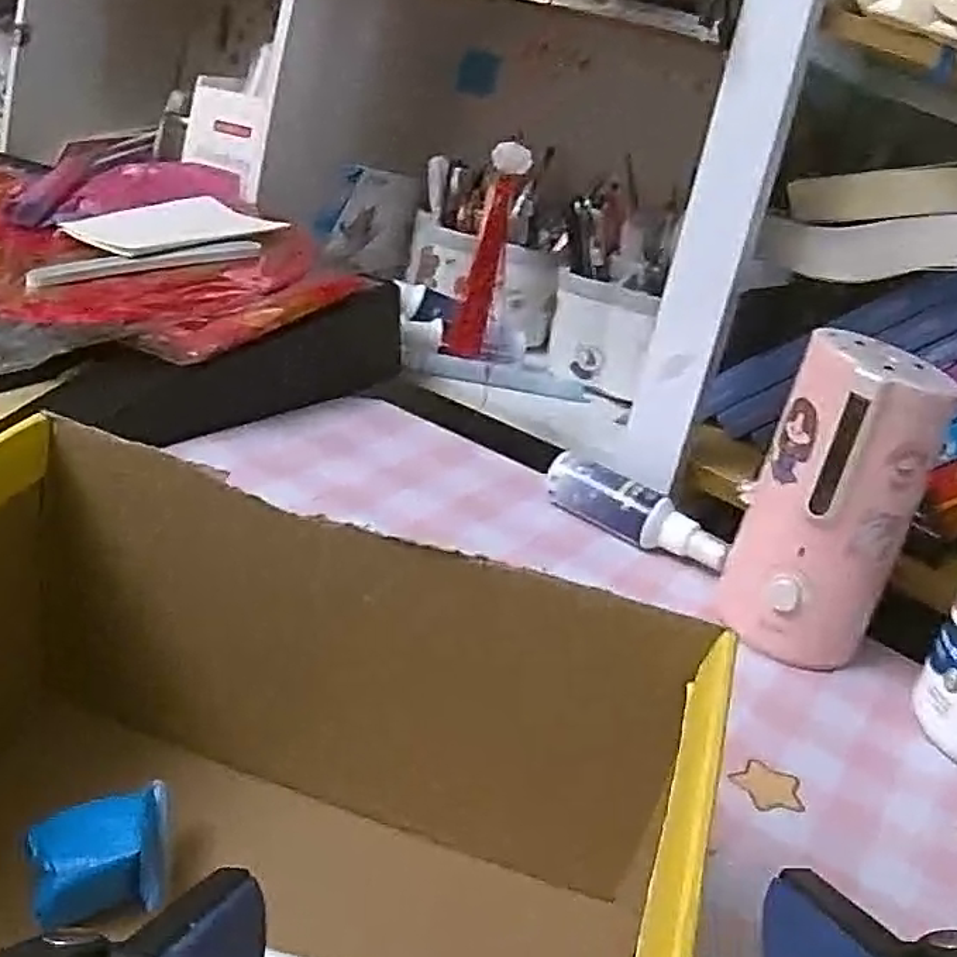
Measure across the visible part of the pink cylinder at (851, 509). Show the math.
Actual span ≈ 7.9 cm
Endpoints: (761, 472), (906, 532)
Apparent span = √((906 - 761)² + (532 - 472)²) = 157 px
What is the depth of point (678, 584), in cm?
57.3
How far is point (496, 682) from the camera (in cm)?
32.3
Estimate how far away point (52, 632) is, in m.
0.356
